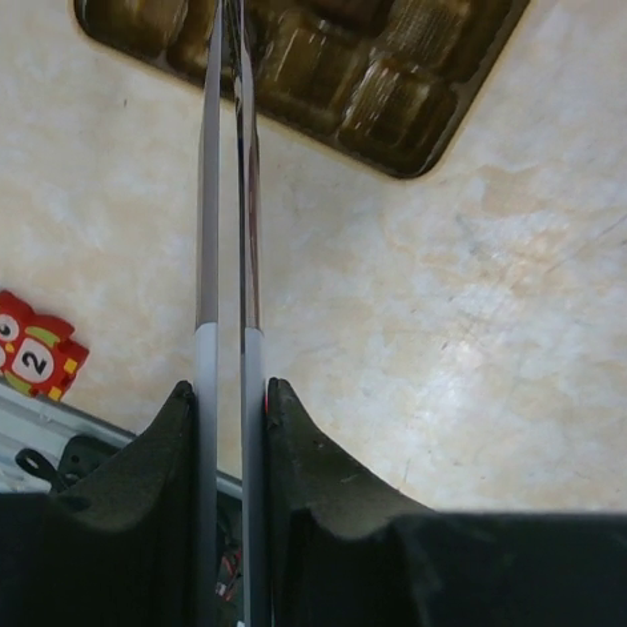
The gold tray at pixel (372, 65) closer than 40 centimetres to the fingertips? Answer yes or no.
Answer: Yes
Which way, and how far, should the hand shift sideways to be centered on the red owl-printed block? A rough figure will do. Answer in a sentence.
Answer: The lateral move that lines the hand up with the red owl-printed block is 13 centimetres left.
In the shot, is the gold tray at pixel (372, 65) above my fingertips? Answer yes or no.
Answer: Yes.
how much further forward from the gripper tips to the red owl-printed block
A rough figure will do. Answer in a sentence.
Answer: Ignoring sideways offset, the red owl-printed block is ahead of the fingertips along the gripper's axis by 14 centimetres.
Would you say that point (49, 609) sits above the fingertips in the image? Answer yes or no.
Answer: No.
